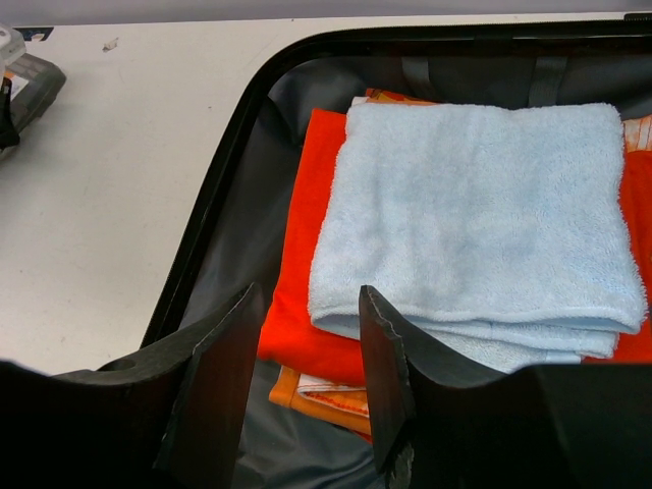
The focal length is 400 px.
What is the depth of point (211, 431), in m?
0.087
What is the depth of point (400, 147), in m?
0.264
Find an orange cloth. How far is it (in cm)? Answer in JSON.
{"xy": [344, 410], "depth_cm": 25.7}
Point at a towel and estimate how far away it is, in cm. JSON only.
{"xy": [472, 245], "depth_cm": 24.0}
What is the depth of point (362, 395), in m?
0.255
